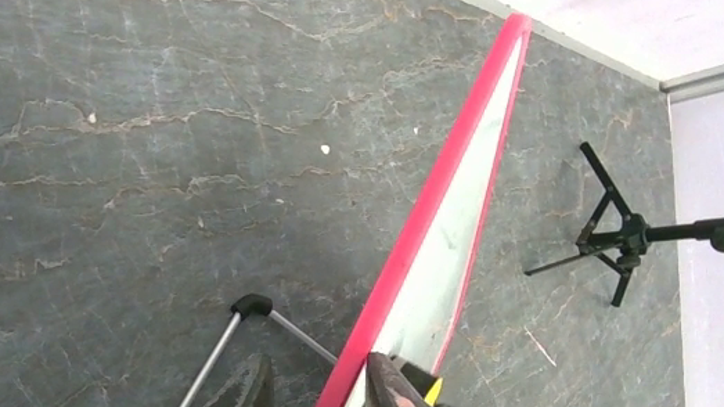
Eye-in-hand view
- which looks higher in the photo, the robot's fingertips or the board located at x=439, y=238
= The board located at x=439, y=238
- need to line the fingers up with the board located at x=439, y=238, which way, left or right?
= right
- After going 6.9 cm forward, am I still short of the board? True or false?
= False
